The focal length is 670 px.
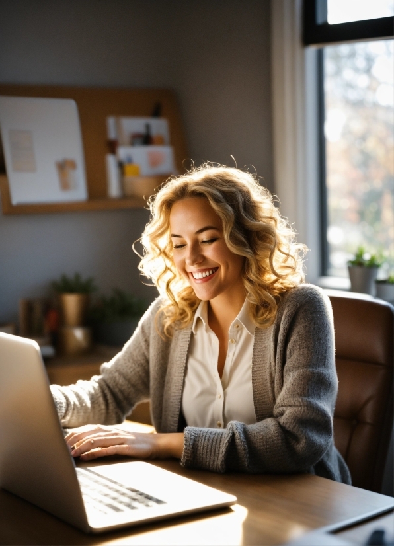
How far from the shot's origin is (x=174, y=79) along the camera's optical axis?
3.45 m

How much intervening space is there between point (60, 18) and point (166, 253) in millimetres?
1724

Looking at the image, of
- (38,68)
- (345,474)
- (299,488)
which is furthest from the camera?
(38,68)

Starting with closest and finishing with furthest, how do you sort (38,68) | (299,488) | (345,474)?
1. (299,488)
2. (345,474)
3. (38,68)

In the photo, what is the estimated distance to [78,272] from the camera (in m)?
3.25

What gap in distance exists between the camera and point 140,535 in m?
1.06

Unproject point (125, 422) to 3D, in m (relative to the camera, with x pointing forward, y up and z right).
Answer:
(1.85, -0.41, -0.20)

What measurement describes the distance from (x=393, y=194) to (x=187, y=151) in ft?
3.55

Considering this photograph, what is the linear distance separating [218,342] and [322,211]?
5.11 ft

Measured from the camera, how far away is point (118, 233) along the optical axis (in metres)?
3.37

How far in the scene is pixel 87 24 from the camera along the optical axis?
3180 mm

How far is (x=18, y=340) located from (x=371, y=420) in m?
1.06

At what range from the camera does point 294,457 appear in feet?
4.60

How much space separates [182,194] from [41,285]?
1.56m

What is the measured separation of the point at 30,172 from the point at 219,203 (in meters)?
1.51

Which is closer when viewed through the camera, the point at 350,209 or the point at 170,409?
the point at 170,409

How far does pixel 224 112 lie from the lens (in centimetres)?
332

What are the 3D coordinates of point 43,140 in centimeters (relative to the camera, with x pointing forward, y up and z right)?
(301, 59, -69)

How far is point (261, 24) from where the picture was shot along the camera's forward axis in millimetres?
3125

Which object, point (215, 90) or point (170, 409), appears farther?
point (215, 90)

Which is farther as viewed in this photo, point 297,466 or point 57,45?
point 57,45

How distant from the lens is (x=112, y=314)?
3104 millimetres

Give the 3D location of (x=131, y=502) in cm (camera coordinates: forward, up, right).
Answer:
(116, -39, -11)
